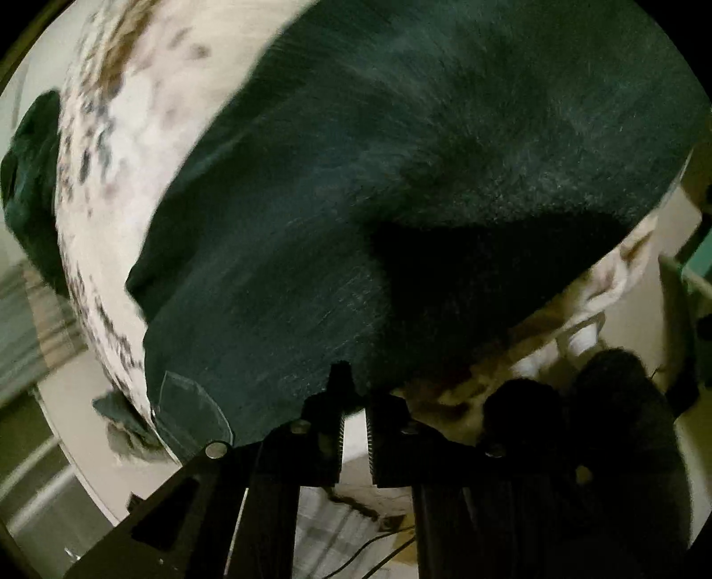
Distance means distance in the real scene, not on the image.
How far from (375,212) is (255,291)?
0.07 meters

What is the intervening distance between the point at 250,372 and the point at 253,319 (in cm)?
3.8

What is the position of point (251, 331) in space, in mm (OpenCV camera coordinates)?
(-55, 17, 141)

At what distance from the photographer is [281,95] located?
0.09 metres

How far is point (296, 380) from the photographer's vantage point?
13.9 cm

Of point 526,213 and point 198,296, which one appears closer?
point 526,213

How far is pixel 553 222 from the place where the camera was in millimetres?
72

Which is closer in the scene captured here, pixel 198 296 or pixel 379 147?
pixel 379 147

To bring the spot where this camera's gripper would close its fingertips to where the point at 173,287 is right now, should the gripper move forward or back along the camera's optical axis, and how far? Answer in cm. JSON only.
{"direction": "forward", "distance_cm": 3.4}

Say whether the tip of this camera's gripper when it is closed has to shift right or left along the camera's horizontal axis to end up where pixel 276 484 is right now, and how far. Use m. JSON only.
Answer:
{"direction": "left", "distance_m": 0.021}

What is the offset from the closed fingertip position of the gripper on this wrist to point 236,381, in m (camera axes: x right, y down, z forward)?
(-0.078, 0.017, 0.034)

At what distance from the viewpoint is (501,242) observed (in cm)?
8.3

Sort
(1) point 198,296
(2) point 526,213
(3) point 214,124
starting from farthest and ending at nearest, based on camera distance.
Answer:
(1) point 198,296, (3) point 214,124, (2) point 526,213

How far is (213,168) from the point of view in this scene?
11.6cm

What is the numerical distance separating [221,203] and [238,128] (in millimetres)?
40

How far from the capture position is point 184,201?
0.432 ft

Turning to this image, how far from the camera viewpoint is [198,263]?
0.14 m

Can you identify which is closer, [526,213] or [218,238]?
[526,213]

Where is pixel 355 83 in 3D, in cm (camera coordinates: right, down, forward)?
(0.1, -8.4, 8.0)

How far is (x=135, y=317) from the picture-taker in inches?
9.49

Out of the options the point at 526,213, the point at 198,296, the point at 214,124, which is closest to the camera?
the point at 526,213

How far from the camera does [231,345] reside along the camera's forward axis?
152 millimetres

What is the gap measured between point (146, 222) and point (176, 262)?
5.3 centimetres

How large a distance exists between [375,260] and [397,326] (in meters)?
0.03

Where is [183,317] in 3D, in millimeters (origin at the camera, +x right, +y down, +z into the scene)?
(-121, 12, 168)

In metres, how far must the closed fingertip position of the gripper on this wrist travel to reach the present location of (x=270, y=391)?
0.06
